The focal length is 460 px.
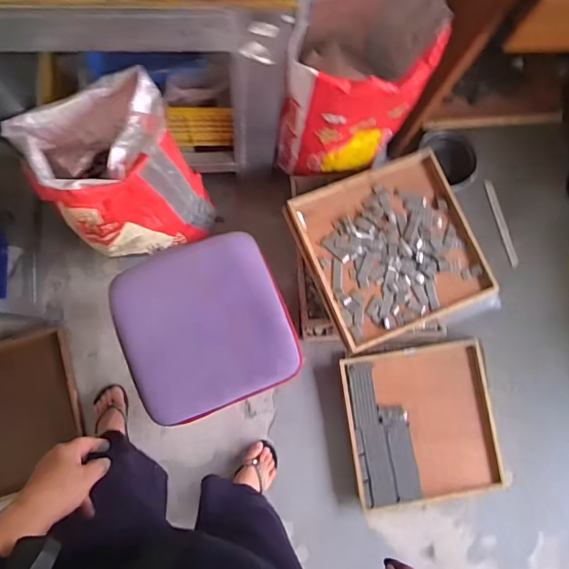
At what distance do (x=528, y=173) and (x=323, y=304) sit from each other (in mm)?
995

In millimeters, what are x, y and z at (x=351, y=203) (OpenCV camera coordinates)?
(170, -206, 1186)

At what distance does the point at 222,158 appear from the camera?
1.264 metres

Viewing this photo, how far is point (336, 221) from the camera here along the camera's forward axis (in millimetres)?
1171

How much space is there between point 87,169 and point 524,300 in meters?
1.457

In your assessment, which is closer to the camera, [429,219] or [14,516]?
[14,516]

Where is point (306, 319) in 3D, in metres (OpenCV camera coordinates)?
(0.060, 0.097, 1.280)

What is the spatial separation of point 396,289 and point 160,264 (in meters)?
0.589

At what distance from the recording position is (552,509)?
136.7 cm

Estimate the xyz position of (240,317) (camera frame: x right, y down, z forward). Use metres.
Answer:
(-0.082, 0.061, 0.871)

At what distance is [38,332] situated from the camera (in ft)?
4.114

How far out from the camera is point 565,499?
137.5cm

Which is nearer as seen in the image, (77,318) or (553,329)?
(77,318)

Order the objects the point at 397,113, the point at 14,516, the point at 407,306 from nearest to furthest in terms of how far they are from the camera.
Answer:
the point at 14,516, the point at 397,113, the point at 407,306

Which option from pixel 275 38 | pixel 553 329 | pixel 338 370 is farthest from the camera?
pixel 553 329

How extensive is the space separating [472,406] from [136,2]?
49.50 inches

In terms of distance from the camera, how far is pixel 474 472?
1.301 metres

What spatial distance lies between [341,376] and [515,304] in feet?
2.566

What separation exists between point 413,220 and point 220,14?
2.319 ft

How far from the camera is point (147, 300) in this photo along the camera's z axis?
86.8cm

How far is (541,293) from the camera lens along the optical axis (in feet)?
5.291

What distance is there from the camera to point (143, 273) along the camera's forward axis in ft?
2.852

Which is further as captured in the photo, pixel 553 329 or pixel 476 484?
pixel 553 329
